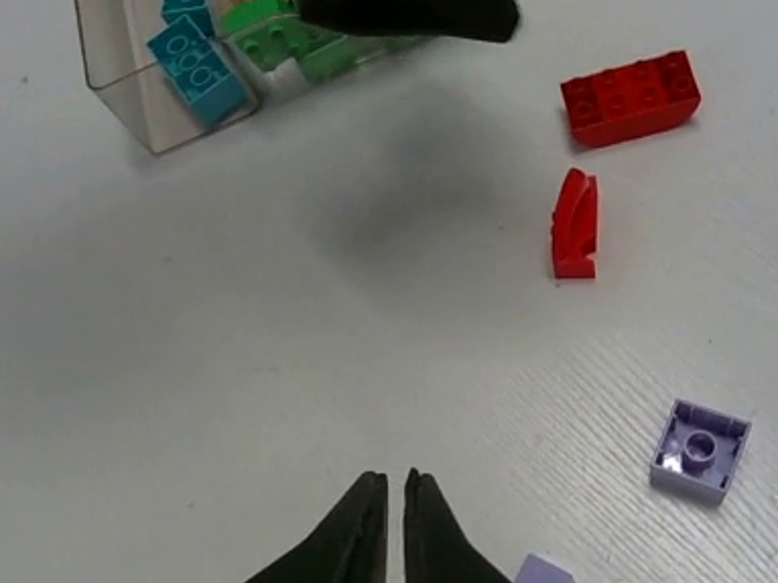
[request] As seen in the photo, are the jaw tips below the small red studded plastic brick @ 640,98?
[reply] yes
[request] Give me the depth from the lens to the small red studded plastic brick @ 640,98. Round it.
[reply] 15 in
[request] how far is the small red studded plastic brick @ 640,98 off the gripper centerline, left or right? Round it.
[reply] 4 in right
